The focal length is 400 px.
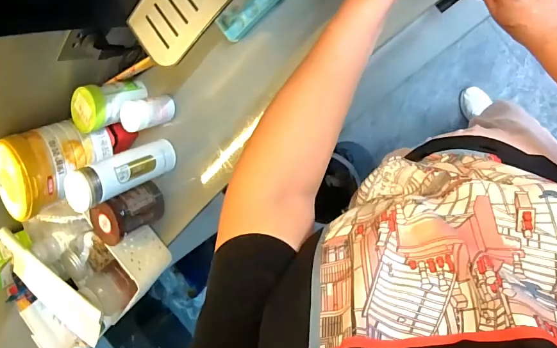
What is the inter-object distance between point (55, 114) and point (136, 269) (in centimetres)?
29.1

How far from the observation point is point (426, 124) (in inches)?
49.46

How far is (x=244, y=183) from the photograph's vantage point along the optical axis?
13.82 inches

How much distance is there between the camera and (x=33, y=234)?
0.662 metres

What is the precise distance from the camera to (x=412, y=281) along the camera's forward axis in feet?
0.768

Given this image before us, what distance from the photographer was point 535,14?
0.324 meters

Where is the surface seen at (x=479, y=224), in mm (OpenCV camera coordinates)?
(138, 36, 246)

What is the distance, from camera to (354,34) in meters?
0.353

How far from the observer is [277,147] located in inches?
13.81

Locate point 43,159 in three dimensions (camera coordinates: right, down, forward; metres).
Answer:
(-0.352, -0.022, 0.507)

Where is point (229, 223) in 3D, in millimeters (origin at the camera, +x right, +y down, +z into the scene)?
(-43, 42, 342)

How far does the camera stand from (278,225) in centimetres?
33.2

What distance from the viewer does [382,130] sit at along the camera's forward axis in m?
1.350
